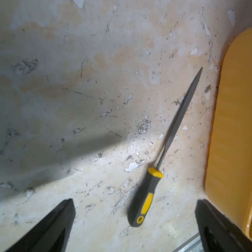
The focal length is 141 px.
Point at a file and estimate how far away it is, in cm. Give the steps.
Location: (180, 113)
Edges: (131, 225), (199, 70)
Span in the image = √((199 - 131)² + (225 - 70)²) = 169 px
Actual span ≈ 17.0 cm
Distance = focal length · actual span / span in the image = 141 · 17.0 / 169 = 14.2 cm
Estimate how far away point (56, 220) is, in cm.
6.7
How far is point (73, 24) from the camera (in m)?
0.094
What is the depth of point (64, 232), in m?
0.066
